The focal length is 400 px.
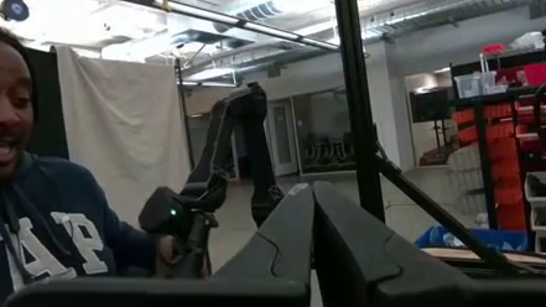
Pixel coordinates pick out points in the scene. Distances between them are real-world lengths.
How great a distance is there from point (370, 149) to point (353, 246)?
0.725 m

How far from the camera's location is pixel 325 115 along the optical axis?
4818 millimetres

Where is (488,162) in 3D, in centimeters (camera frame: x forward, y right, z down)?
(281.0, 149.6, 6.2)

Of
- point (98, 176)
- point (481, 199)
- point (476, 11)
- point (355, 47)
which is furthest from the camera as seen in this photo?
point (476, 11)

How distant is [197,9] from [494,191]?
10.231ft

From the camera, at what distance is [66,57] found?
2.380m

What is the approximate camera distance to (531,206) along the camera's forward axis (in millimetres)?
2521

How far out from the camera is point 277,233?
7.5cm

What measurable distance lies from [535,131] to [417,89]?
95.13 inches

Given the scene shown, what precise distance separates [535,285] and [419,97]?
5116 millimetres

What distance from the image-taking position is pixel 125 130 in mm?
2682

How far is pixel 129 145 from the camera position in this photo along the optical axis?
2.686 m

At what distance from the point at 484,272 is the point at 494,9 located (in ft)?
16.067

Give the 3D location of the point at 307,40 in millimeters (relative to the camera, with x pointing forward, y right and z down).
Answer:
(4849, 422, -1382)

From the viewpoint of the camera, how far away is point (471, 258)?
0.761 meters

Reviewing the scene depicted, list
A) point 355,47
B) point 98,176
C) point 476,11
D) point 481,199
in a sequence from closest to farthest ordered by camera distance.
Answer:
point 355,47 → point 98,176 → point 481,199 → point 476,11

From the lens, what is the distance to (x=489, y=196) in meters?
2.814

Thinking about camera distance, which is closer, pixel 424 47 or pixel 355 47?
pixel 355 47

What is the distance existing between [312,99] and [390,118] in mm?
971

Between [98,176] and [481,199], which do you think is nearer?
[98,176]

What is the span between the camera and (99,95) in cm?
254.0

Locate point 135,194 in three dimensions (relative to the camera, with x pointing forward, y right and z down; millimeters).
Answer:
(2681, -912, 273)

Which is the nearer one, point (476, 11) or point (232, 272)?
point (232, 272)
